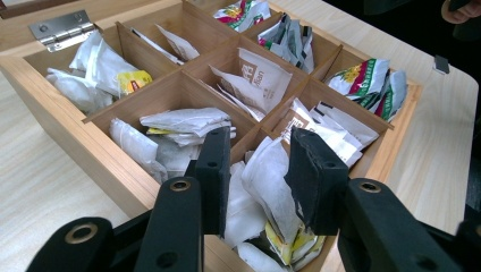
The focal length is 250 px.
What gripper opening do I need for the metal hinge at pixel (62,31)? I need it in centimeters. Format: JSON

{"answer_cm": 2.2}

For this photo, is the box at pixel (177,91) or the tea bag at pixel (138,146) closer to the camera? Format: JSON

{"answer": "tea bag"}

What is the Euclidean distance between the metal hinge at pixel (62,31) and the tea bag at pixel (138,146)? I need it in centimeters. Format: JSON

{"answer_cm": 11.4}

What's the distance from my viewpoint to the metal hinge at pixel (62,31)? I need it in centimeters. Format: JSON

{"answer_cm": 17.2}

